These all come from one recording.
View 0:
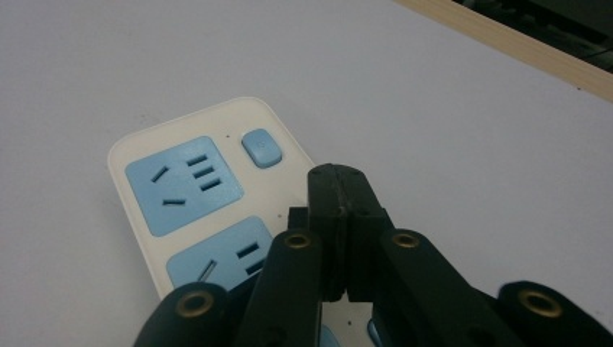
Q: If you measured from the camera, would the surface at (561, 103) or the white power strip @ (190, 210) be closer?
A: The white power strip @ (190, 210).
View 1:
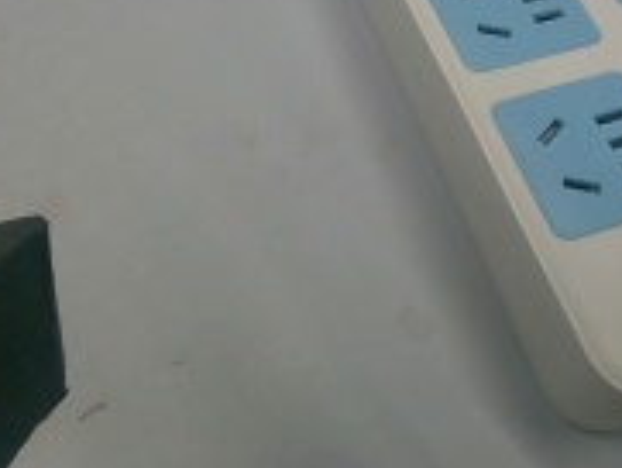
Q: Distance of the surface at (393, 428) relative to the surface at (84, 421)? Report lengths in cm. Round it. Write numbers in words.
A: Six centimetres.
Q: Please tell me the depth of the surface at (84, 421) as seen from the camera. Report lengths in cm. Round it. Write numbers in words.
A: Sixteen centimetres.
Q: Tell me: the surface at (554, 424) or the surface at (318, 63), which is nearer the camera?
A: The surface at (554, 424).
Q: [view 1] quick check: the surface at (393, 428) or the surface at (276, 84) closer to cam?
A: The surface at (393, 428).
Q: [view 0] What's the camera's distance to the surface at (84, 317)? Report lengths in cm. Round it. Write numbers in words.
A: Eleven centimetres.
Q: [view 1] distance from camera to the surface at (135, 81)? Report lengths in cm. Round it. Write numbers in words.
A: Nineteen centimetres.
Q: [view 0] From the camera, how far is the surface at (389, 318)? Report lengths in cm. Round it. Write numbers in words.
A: Seven centimetres.
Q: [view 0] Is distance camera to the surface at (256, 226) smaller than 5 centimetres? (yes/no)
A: No.
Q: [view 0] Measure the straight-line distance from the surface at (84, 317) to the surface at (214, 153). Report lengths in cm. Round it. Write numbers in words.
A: Eight centimetres.
